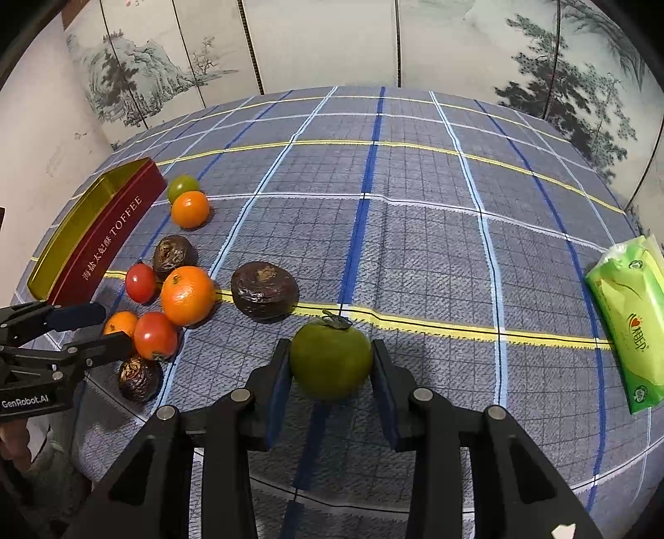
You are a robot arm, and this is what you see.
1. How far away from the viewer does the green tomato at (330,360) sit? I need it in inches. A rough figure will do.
It's roughly 4 in from the lens.
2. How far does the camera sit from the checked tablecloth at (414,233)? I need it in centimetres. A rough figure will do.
18 cm or so.
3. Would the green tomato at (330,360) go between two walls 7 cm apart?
Yes.
